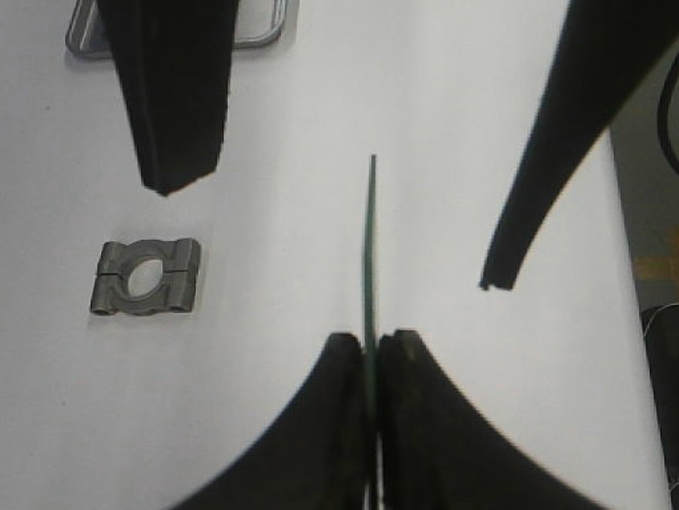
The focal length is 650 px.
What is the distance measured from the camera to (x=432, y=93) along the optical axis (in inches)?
14.55

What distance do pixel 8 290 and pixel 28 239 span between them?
31mm

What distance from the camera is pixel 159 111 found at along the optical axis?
0.137m

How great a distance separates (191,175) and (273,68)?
263 millimetres

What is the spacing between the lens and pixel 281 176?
366 mm

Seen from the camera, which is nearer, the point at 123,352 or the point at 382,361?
the point at 382,361

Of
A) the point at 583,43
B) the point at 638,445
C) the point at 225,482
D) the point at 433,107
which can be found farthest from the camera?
the point at 433,107

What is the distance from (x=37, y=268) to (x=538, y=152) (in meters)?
0.328

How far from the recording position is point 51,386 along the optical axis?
34.0cm

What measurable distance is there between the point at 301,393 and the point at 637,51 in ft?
0.229

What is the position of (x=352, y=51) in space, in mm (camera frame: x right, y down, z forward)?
(8, -123, 393)

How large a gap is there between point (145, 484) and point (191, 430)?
1.16 inches

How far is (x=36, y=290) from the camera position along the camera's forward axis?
1.196ft

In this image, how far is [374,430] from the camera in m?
0.103

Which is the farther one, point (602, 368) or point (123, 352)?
point (123, 352)

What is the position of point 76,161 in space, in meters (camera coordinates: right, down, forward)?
(-0.155, -0.055, 0.397)

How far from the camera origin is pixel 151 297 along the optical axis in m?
0.339

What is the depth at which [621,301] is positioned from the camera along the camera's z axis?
30.2cm

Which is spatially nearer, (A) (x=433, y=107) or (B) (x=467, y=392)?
(B) (x=467, y=392)

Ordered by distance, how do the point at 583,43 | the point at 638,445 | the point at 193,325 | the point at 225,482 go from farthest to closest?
the point at 193,325 → the point at 638,445 → the point at 583,43 → the point at 225,482

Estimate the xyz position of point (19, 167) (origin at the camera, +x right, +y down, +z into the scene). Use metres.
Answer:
(-0.190, -0.053, 0.402)

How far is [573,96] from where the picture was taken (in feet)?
0.337

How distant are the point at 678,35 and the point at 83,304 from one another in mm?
327
